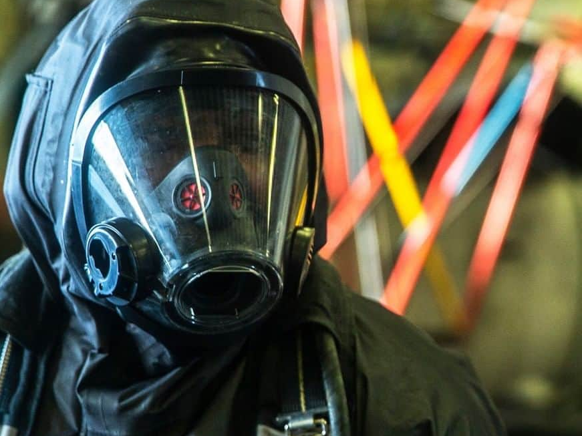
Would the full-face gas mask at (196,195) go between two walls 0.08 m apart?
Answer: No
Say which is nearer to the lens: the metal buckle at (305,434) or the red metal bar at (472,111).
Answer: The metal buckle
